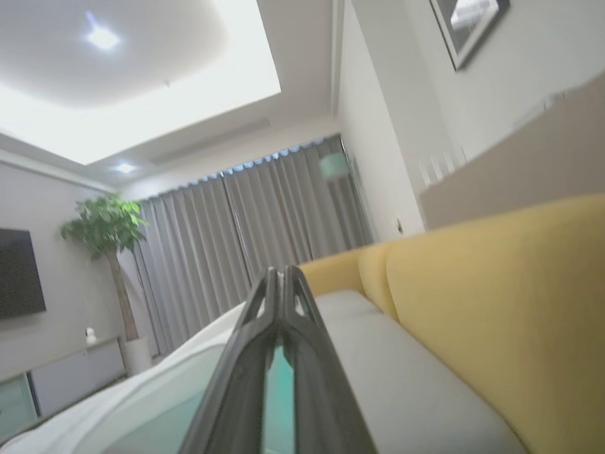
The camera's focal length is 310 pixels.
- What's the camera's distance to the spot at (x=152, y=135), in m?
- Depth: 3.213 m.
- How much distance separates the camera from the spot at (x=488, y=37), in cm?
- It's about 129.9 cm away.
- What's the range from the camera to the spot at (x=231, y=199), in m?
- 3.872 m, roughly.
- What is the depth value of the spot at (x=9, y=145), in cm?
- It's roughly 249.3 cm from the lens.
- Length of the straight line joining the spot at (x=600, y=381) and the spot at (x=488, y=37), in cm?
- Close to 132.0 cm.
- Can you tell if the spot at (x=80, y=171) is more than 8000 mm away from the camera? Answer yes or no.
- No.
